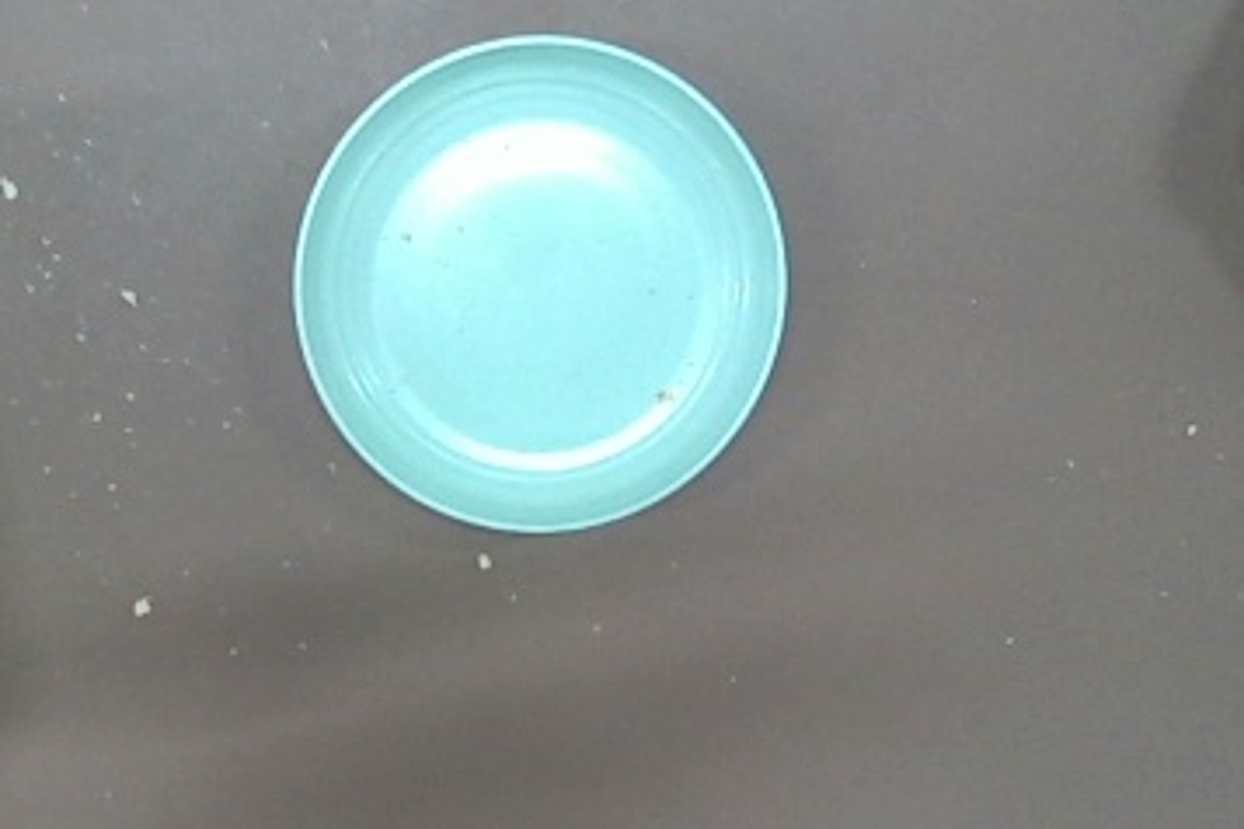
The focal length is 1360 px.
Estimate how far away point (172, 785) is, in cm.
60.7
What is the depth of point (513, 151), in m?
0.549
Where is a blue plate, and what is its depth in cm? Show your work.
Position in the image: (545, 266)
Opposite edges: (540, 40), (540, 531)
Size in pixels = 531 − 40 = 491 px
True size ≈ 19.8 cm
Distance = focal length × true size ÷ size in pixels = 1360 × 19.8 ÷ 491 = 54.8 cm
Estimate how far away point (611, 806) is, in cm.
61.2
